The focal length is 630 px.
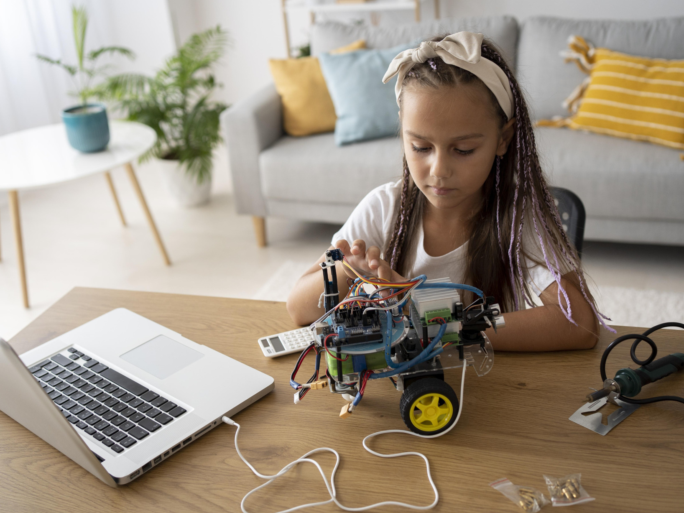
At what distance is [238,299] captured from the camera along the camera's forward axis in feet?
3.55

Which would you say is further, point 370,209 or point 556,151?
point 556,151

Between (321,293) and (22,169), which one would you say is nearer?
(321,293)

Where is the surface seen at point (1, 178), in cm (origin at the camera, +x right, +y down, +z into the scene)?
(-113, -26, 211)

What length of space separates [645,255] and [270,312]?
193 cm

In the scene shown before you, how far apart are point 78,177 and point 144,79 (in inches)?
44.8

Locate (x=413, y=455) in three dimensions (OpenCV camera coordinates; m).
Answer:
(0.08, 0.23, 0.73)

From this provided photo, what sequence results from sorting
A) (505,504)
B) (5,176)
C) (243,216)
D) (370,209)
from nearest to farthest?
(505,504) → (370,209) → (5,176) → (243,216)

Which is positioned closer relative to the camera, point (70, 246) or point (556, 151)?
point (556, 151)

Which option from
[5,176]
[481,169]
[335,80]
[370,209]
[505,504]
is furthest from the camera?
[335,80]

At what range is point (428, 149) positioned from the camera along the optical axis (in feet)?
3.03

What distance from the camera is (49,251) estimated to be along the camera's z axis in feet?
9.42

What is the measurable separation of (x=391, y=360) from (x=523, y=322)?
0.83 feet

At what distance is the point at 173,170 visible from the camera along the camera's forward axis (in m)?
3.13

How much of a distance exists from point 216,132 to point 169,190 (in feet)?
1.32

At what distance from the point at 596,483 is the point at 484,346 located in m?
0.19

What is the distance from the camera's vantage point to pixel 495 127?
93 centimetres

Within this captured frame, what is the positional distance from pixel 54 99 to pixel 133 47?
2.18 feet

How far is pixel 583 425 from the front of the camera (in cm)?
76

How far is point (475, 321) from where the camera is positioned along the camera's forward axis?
2.46ft

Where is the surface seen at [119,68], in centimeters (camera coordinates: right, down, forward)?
(-140, -118, 400)

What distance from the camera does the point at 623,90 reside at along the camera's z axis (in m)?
2.37

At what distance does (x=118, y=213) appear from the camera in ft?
10.5
